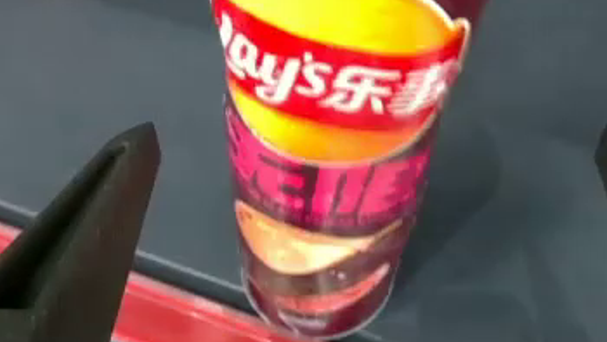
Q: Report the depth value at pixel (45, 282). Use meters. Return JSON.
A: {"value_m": 0.084}
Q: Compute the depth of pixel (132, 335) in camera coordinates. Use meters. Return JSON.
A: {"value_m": 0.255}
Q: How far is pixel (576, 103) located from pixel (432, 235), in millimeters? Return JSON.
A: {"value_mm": 125}
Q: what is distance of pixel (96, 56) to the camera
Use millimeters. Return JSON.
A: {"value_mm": 318}
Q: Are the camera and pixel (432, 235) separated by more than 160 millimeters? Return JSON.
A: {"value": true}
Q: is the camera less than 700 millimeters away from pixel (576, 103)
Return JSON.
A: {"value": true}
